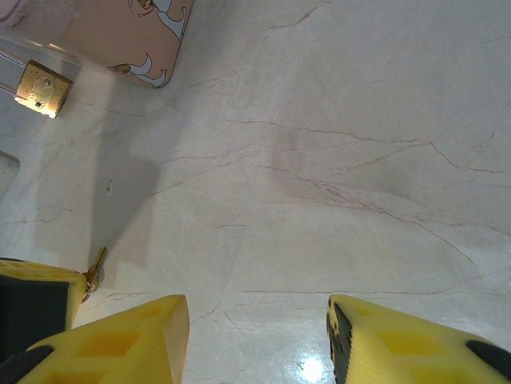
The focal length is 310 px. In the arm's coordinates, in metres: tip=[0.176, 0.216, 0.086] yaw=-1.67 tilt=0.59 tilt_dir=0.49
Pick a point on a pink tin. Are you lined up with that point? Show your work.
Pink tin: pixel (112, 32)
Going straight down, the gripper lands at: (307, 262)
Offset right in the picture ≈ -0.077 m
Offset up in the picture ≈ 0.111 m
Picture right, in the arm's axes = (cos(yaw), sin(yaw)) = (cos(-1.67), sin(-1.67)) = (-0.099, -0.995)
Picture up, in the arm's axes = (-sin(yaw), cos(yaw)) = (0.995, -0.099)
Move = offset right * picture right + offset up * picture up = -0.077 * (-0.099, -0.995) + 0.111 * (0.995, -0.099) = (0.118, 0.066) m
New position = tip + move = (0.176, 0.216) + (0.118, 0.066) = (0.294, 0.282) m
Distance to move = sqrt(0.118^2 + 0.066^2) = 0.135 m
Lined up (within 0.02 m)? 0.135 >= 0.02, so no
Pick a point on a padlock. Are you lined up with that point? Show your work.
Padlock: pixel (37, 88)
Going straight down, the gripper lands at: (307, 262)
Offset right in the picture ≈ -0.171 m
Offset up in the picture ≈ 0.109 m
Picture right, in the arm's axes = (cos(yaw), sin(yaw)) = (cos(-1.67), sin(-1.67)) = (-0.099, -0.995)
Picture up, in the arm's axes = (-sin(yaw), cos(yaw)) = (0.995, -0.099)
Move = offset right * picture right + offset up * picture up = -0.171 * (-0.099, -0.995) + 0.109 * (0.995, -0.099) = (0.125, 0.159) m
New position = tip + move = (0.176, 0.216) + (0.125, 0.159) = (0.301, 0.375) m
Distance to move = sqrt(0.125^2 + 0.159^2) = 0.202 m
Lined up (within 0.02 m)? 0.202 >= 0.02, so no
